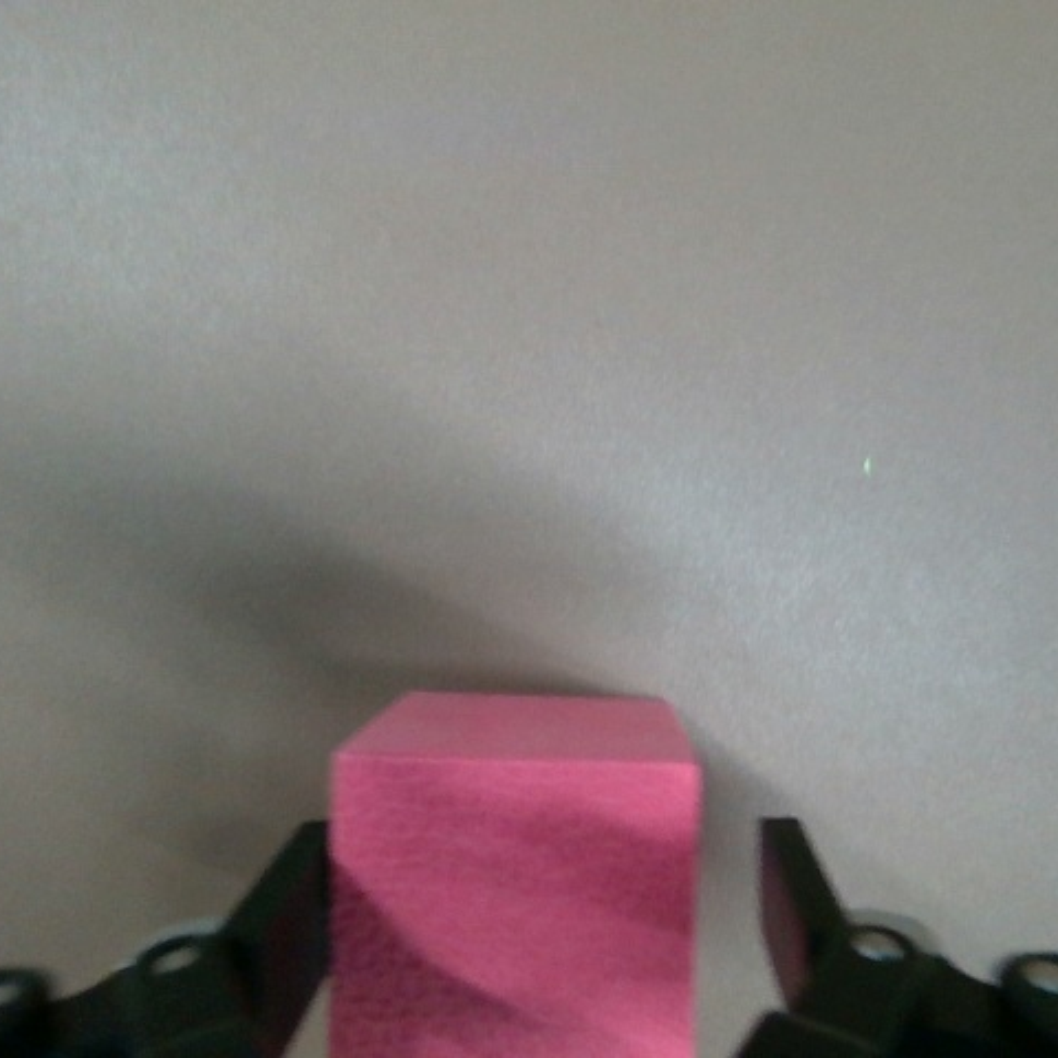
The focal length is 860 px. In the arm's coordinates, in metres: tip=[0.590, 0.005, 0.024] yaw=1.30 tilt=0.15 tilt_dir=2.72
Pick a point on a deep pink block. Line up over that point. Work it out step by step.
Deep pink block: at (512, 836)
Where the gripper would land: (553, 842)
Gap right in the picture ≈ -0.005 m
Gap up in the picture ≈ 0.011 m
Picture right, in the arm's axes = (cos(yaw), sin(yaw)) = (cos(1.30), sin(1.30)) = (0.267, 0.964)
Picture up, in the arm's axes = (-sin(yaw), cos(yaw)) = (-0.964, 0.267)
Move = gap right × picture right + gap up × picture up = -0.005 × (0.267, 0.964) + 0.011 × (-0.964, 0.267) = (-0.012, -0.002) m
Target = tip + move = (0.590, 0.005) + (-0.012, -0.002) = (0.578, 0.003) m
Length of the move = √((-0.012)² + (-0.002)²) = 0.012 m
Lined up before the move (within 0.02 m)? 0.012 < 0.02, so yes
